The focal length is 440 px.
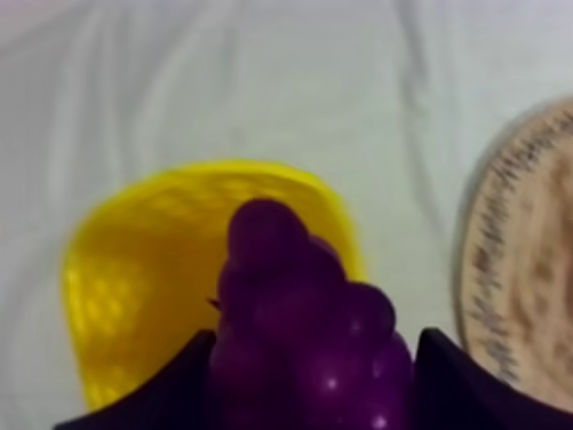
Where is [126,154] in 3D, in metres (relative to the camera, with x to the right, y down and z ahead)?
(-0.158, -0.059, 0.414)

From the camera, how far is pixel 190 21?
41.8cm

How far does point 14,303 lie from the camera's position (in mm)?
427

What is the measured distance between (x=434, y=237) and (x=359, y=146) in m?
0.098

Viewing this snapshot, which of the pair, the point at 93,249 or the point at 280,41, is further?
the point at 280,41

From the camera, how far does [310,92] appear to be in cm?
38.3

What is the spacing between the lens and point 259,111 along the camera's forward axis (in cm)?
39.0

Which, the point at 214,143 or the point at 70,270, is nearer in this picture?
the point at 70,270

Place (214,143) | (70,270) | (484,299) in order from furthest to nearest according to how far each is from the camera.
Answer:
(214,143) > (484,299) > (70,270)

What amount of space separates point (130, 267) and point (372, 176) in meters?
0.207

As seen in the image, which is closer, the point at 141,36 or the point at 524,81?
the point at 524,81

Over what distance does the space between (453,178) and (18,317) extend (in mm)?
472

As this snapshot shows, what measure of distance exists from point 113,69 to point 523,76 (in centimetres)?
41.1

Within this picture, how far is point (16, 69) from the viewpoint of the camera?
18.30 inches

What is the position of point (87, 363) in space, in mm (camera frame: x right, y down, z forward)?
(-139, 102, 272)

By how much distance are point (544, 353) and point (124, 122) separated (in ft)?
1.466

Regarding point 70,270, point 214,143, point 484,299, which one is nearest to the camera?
point 70,270

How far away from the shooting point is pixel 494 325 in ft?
1.063

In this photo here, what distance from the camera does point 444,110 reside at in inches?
14.22

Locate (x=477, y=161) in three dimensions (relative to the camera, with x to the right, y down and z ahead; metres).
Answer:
(0.162, -0.046, 0.351)

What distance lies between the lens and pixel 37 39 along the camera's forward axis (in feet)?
1.519

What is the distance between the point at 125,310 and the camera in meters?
0.313

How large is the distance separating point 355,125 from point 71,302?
266mm
